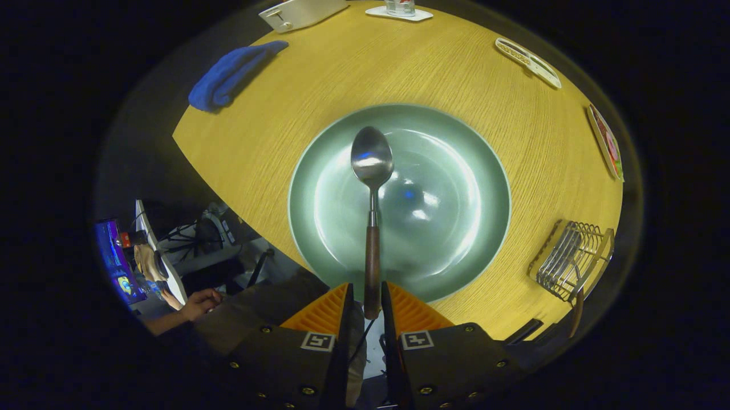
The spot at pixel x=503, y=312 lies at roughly 18.0 centimetres from the camera.
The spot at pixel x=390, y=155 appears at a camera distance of 15.2 centimetres.
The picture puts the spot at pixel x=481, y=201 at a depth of 15.9 centimetres.
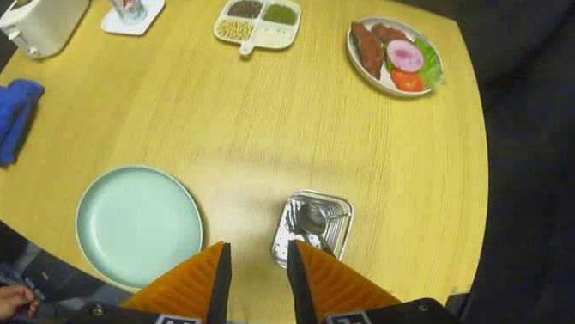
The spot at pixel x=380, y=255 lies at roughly 39.1 centimetres from the camera.
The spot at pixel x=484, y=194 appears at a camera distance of 42.0 centimetres.
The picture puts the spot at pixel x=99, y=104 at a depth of 41.1 centimetres.
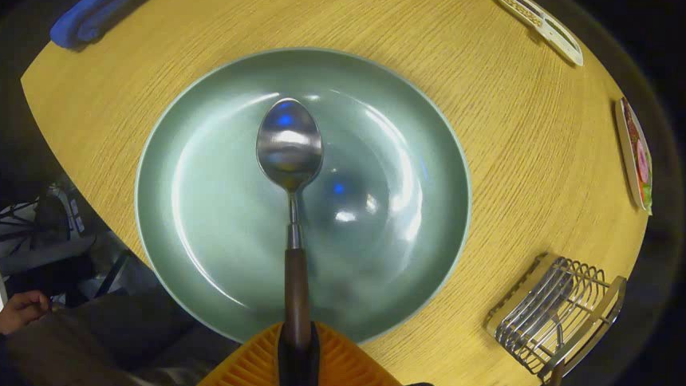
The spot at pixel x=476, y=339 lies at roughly 18.7 centimetres from the camera.
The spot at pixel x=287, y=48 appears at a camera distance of 13.5 centimetres.
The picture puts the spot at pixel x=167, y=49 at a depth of 15.6 centimetres.
